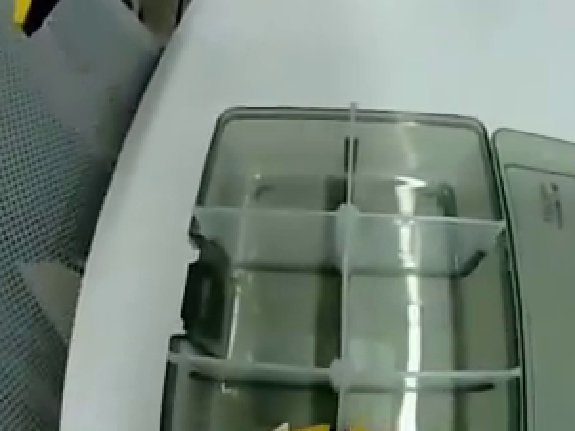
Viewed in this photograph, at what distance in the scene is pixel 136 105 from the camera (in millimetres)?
269

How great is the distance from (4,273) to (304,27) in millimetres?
253

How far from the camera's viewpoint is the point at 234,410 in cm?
15.5

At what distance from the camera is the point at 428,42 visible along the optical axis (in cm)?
25.6

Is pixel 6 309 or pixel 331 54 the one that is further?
pixel 331 54

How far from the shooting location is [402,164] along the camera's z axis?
188mm

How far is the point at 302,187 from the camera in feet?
0.67

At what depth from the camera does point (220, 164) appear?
171mm

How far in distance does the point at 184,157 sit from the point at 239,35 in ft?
0.38

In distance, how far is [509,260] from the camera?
130 millimetres

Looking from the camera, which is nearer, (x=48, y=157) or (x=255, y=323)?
(x=255, y=323)

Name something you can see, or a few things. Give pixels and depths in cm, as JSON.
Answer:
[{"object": "box", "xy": [302, 119], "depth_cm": 17.0}]

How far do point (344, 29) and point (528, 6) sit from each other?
0.586 ft

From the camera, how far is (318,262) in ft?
0.59

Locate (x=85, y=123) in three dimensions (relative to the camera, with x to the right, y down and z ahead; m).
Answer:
(-0.132, -0.061, 0.235)

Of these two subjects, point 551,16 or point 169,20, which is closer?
point 551,16

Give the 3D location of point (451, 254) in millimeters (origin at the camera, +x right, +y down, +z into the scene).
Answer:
(67, 16, 155)

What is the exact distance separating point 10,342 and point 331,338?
17.1 centimetres
